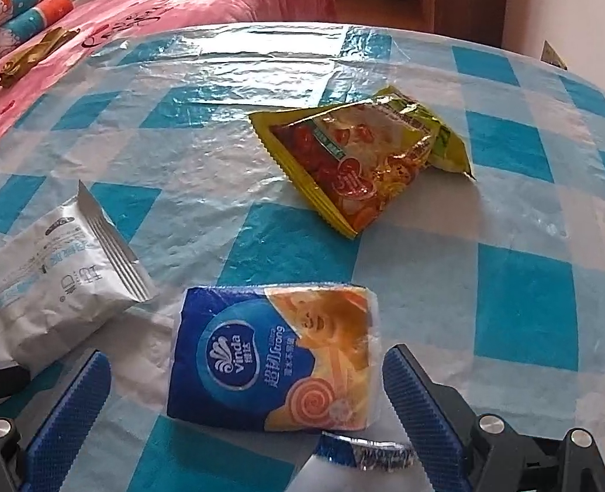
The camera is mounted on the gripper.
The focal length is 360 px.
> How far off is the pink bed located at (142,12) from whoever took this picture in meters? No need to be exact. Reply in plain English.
The pink bed located at (142,12) sits about 0.82 m away.
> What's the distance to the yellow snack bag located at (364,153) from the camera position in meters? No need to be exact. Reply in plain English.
Depth: 0.17 m.
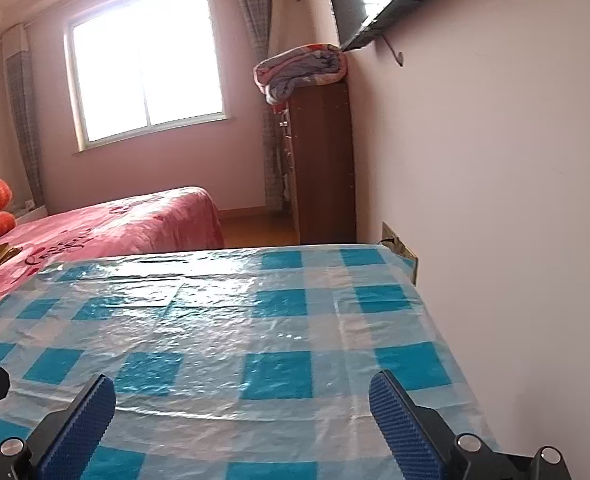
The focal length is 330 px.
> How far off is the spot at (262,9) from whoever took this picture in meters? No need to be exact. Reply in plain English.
The spot at (262,9) sits about 2.14 m away.
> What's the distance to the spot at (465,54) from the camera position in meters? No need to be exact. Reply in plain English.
Depth: 0.51 m.
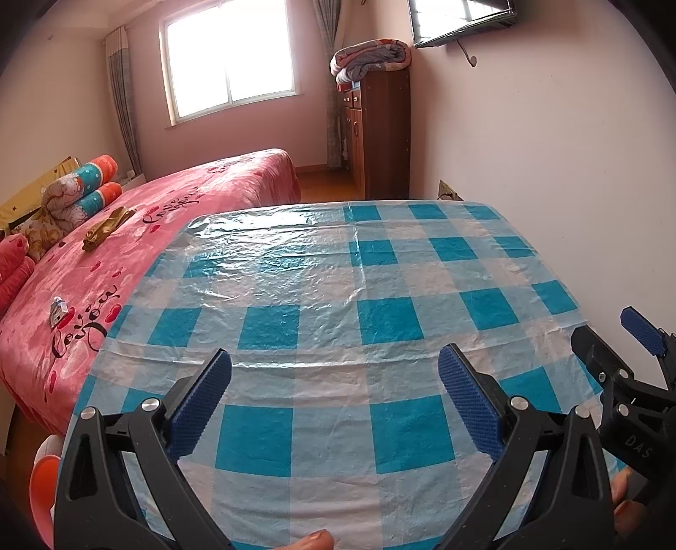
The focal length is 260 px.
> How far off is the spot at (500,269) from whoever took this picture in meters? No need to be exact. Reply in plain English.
The spot at (500,269) sits about 0.28 m away.
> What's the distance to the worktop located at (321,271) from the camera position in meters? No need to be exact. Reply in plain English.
Depth: 0.30 m.
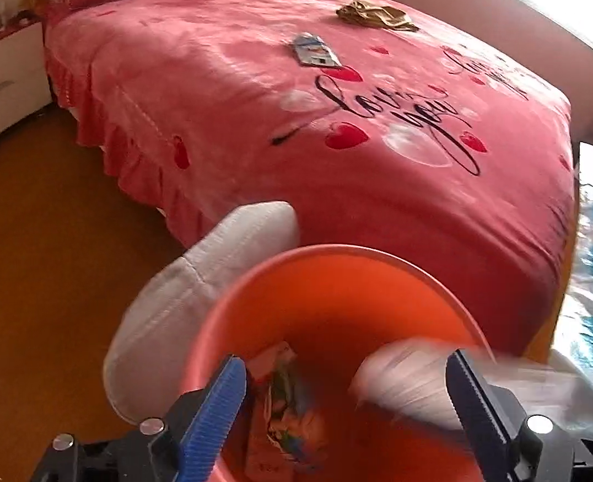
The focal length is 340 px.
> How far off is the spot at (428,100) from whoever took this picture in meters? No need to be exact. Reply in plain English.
The spot at (428,100) sits about 0.56 m away.
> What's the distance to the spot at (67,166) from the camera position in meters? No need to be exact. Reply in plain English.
Depth: 0.96 m.
